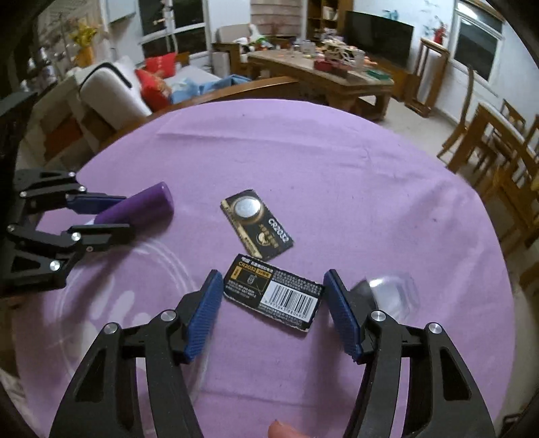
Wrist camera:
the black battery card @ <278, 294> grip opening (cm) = 3.0
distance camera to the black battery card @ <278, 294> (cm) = 12.0
